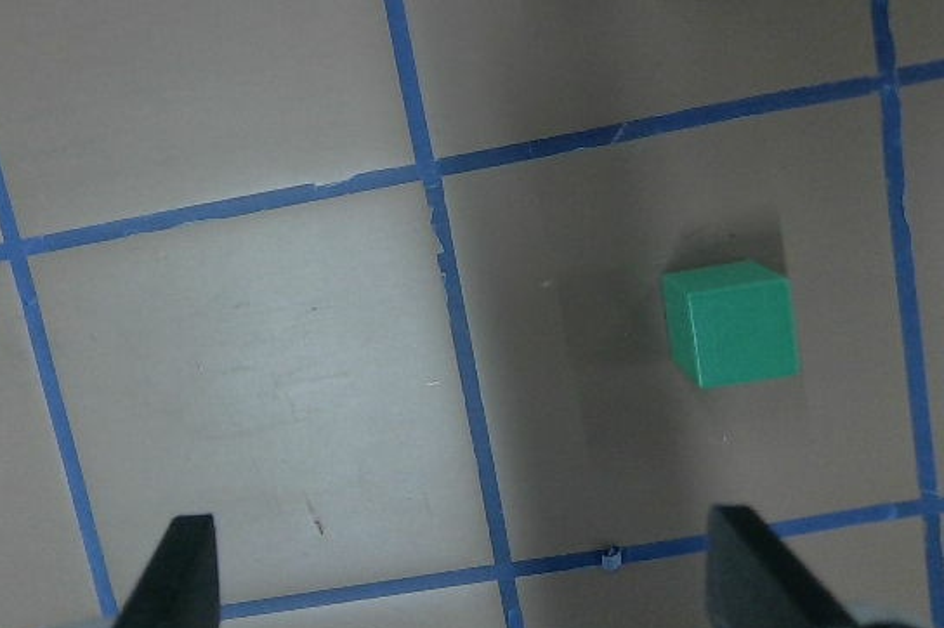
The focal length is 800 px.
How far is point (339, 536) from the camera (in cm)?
47.2
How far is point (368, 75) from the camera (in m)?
0.430
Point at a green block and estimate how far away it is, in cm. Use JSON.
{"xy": [729, 313], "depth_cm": 38.9}
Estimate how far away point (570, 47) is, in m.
0.421
